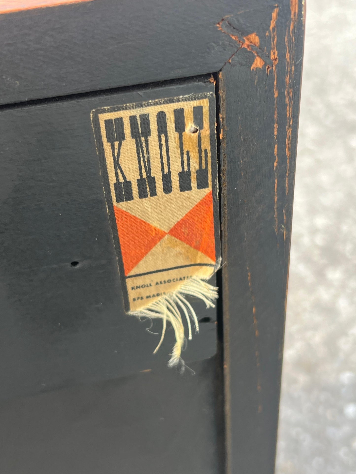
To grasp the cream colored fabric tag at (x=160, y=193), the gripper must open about 28 mm.
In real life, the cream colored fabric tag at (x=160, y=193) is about 50 mm long.
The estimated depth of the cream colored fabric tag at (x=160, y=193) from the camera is 167 mm.
